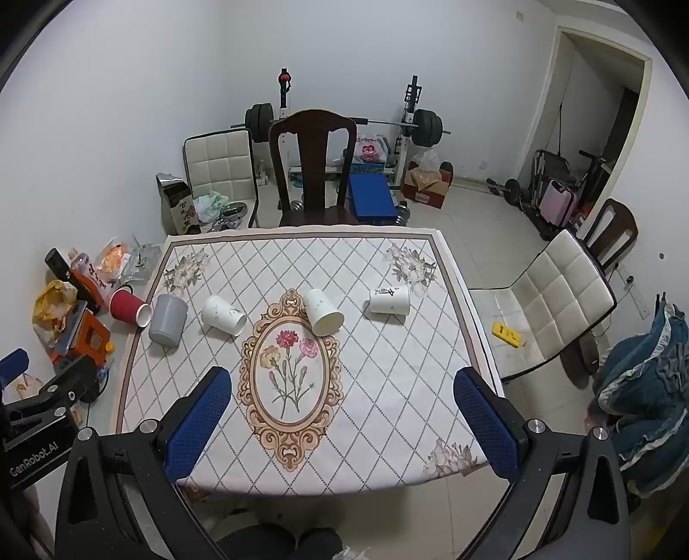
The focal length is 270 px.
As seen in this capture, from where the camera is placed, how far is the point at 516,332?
938 mm

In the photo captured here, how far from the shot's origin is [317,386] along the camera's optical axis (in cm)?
50.9

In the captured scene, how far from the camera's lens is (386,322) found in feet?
1.998

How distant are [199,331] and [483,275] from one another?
1.803m

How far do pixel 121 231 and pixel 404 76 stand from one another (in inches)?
89.36

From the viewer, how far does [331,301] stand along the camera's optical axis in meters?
0.574

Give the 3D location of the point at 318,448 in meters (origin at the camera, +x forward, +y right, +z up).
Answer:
(0.432, -0.044, -0.289)

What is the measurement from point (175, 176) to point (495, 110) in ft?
9.080

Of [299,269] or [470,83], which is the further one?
[470,83]

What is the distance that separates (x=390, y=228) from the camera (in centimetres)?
81.5

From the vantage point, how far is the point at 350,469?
1.343ft

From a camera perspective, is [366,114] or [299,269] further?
[366,114]

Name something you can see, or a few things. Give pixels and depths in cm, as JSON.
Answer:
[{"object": "grey cup", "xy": [168, 320], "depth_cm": 49.6}, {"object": "white padded chair", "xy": [547, 302], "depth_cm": 86.6}, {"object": "white cup", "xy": [324, 311], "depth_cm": 53.8}, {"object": "red cup", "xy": [128, 307], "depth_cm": 50.7}, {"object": "table", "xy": [379, 353], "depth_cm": 56.0}]

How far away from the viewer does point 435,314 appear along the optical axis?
2.060 feet

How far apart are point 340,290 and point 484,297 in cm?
74.7

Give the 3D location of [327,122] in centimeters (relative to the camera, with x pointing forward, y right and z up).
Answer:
(107.6, -6.7, 80.6)

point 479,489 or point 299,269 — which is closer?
point 299,269

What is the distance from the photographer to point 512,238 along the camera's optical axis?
204.9 centimetres
